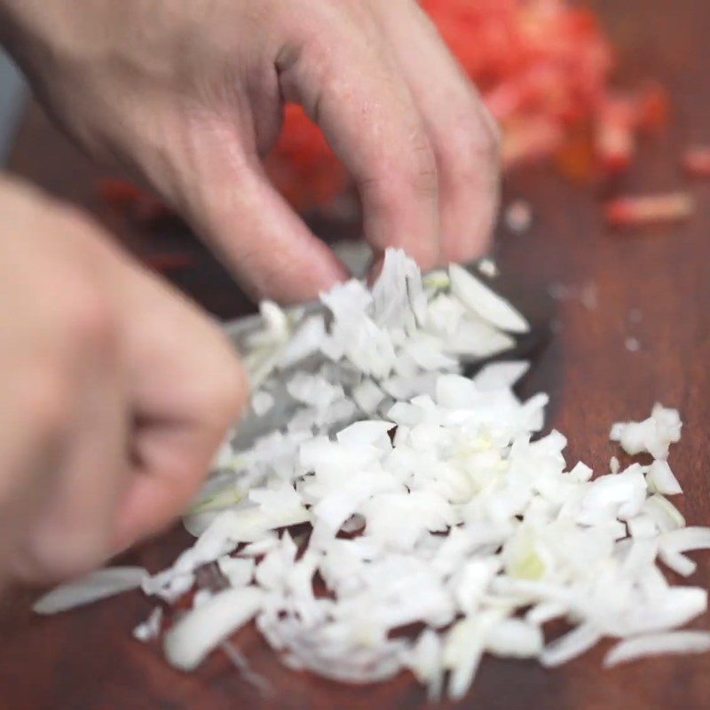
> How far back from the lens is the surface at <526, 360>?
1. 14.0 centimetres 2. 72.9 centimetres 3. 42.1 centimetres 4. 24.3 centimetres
3.
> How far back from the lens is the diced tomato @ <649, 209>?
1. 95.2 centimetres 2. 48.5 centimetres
2.
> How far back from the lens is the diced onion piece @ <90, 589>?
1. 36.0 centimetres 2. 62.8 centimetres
1.
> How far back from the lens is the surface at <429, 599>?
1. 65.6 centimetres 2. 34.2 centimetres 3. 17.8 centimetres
2.
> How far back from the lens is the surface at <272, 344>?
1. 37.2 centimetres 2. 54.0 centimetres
1.
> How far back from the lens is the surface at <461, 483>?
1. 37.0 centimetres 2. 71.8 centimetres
1.
